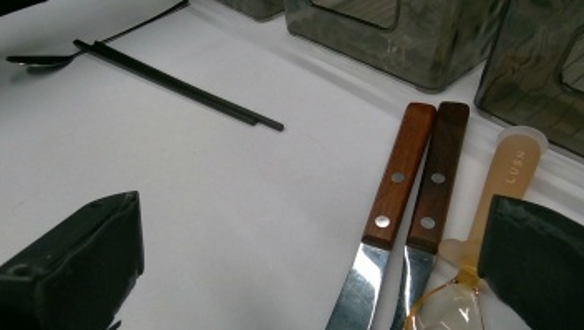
nearer item, the surface at <0, 2> vs the amber plastic spoon at <503, 178> - The amber plastic spoon at <503, 178>
lens-to-surface at <199, 234> distance - 17.4 cm
distance between the surface at <53, 194> and the amber plastic spoon at <503, 178> - 23.8 cm
camera depth of the surface at <379, 267> - 14.7 cm
lens-to-surface at <301, 221> distance - 17.2 cm
the surface at <0, 173> distance from viewpoint - 22.7 cm
direct distance the surface at <199, 234>–the surface at <379, 267> - 8.5 cm
